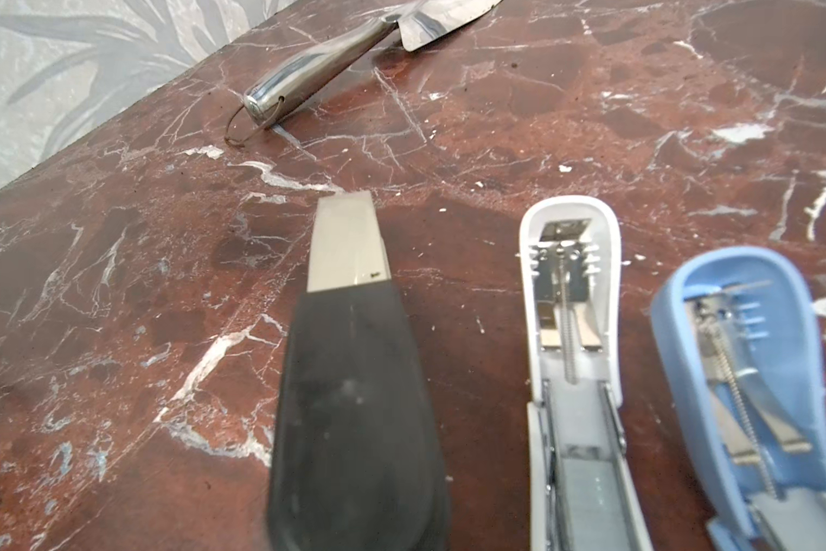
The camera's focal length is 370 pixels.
To close the gap between the white stapler located at (578, 386) and the blue stapler located at (741, 397) by moving only the blue stapler located at (741, 397), which way should the arm slide it in the image, right or left?
[1] left [2] right
[1]

With x increasing rightward, is the step dx from the image centre to the white stapler located at (578, 386) positive?
[1] no [2] yes
[2]

Suppose the photo is turned upside down. Does the grey block located at (595, 499) end up nearer the top than the blue stapler located at (741, 397)?
[1] no [2] yes
[2]

Does the blue stapler located at (741, 397) come before or after the image centre in a left-to-right scan?
[1] after [2] before
[1]

Do you disagree or agree: the gripper isn't to the left of the grey block located at (595, 499) in the wrist camera image.
[1] agree [2] disagree
[2]

